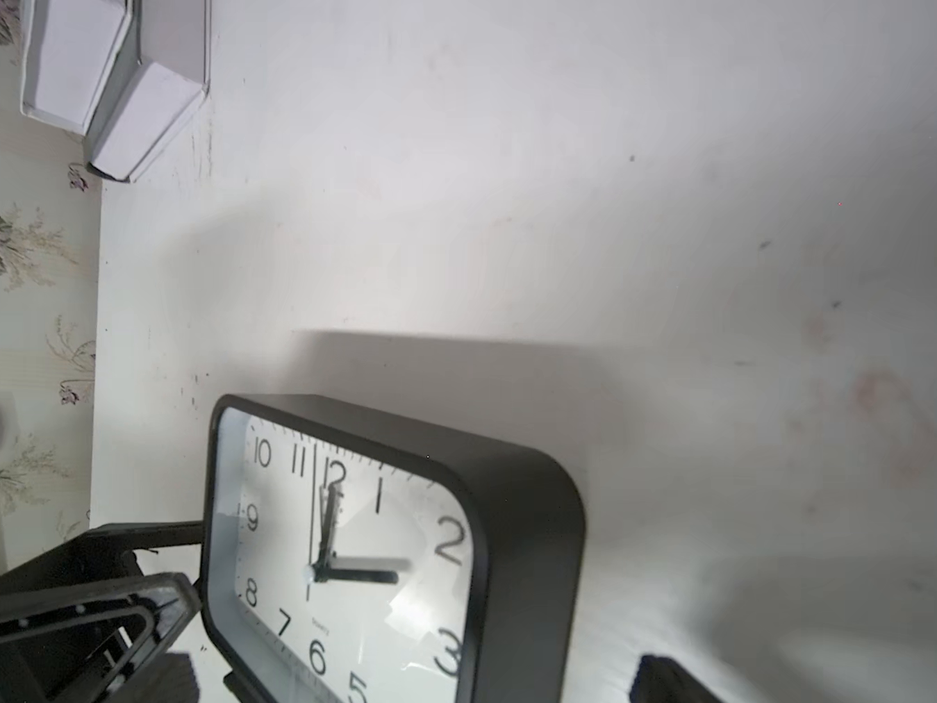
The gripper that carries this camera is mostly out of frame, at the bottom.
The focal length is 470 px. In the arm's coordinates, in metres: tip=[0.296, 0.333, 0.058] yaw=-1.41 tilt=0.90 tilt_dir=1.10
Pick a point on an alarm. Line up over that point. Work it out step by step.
Alarm: pixel (398, 533)
Going straight down, the gripper lands at: (444, 661)
Error right in the image ≈ -0.026 m
Error up in the image ≈ 0.020 m
Image right, in the arm's axes = (cos(yaw), sin(yaw)) = (cos(-1.41), sin(-1.41)) = (0.160, -0.987)
Image up, in the arm's axes = (-sin(yaw), cos(yaw)) = (0.987, 0.160)
Move = error right × image right + error up × image up = -0.026 × (0.160, -0.987) + 0.020 × (0.987, 0.160) = (0.016, 0.029) m
Goal = tip + move = (0.296, 0.333) + (0.016, 0.029) = (0.312, 0.362) m
Length of the move = √(0.016² + 0.029²) = 0.033 m
Already lined up (within 0.02 m)? 0.033 ≥ 0.02, so no
